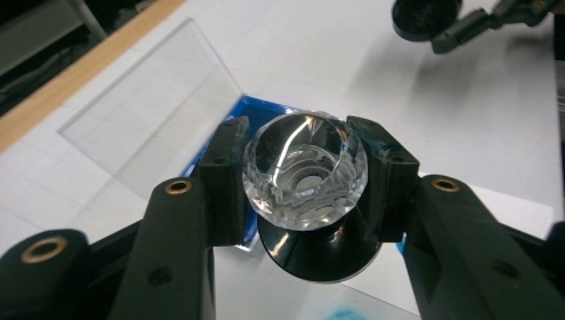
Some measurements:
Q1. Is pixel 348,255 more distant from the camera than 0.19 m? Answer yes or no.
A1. No.

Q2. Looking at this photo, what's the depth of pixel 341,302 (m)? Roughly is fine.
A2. 0.18 m.

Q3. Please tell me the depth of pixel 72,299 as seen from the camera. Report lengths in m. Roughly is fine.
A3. 0.05 m.

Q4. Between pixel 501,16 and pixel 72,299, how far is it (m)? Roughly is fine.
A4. 0.30 m.

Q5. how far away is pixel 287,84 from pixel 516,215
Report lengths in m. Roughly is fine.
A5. 0.23 m.

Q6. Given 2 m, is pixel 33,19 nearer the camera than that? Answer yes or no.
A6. Yes.

